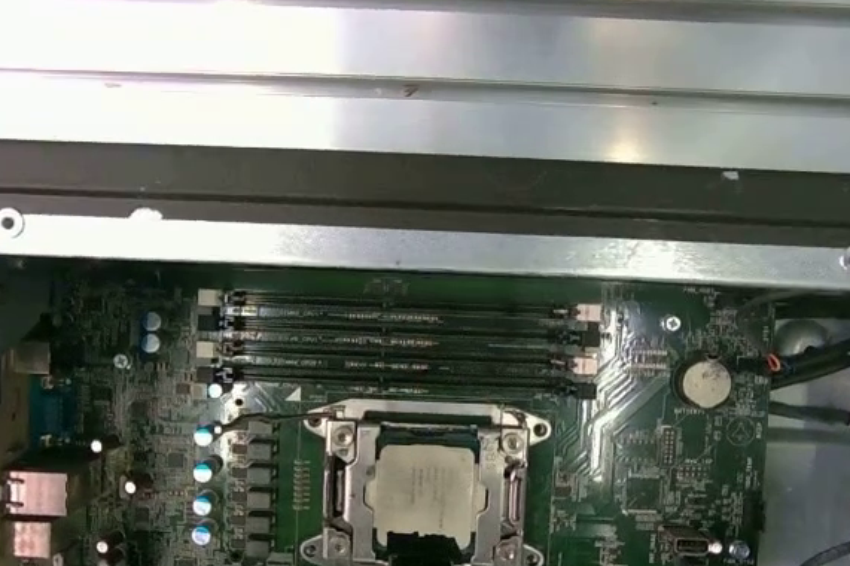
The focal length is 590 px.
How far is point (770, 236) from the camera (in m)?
0.096
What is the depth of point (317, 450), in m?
0.251
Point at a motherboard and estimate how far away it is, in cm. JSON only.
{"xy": [243, 429], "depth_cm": 25.1}
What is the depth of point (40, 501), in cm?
22.3
